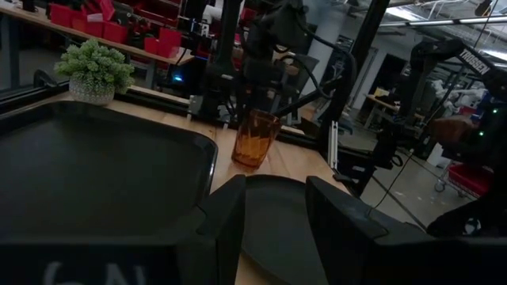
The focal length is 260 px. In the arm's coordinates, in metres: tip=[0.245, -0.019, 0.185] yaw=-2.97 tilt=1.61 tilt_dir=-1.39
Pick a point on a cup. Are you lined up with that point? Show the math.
Cup: pixel (255, 136)
Spot straight below the gripper: below the picture
Error right in the picture ~ 0.015 m
Error up in the picture ~ 0.395 m
Picture right, in the arm's axes = (cos(yaw), sin(yaw)) = (cos(-2.97), sin(-2.97)) = (-0.985, -0.171)
Picture up, in the arm's axes = (-sin(yaw), cos(yaw)) = (0.171, -0.985)
Move = error right * picture right + error up * picture up = 0.015 * (-0.985, -0.171) + 0.395 * (0.171, -0.985) = (0.053, -0.392) m
Target = tip + move = (0.245, -0.019) + (0.053, -0.392) = (0.298, -0.411) m
Length of the move = sqrt(0.053**2 + (-0.392)**2) = 0.396 m
Lined up (within 0.02 m)? 0.396 >= 0.02, so no
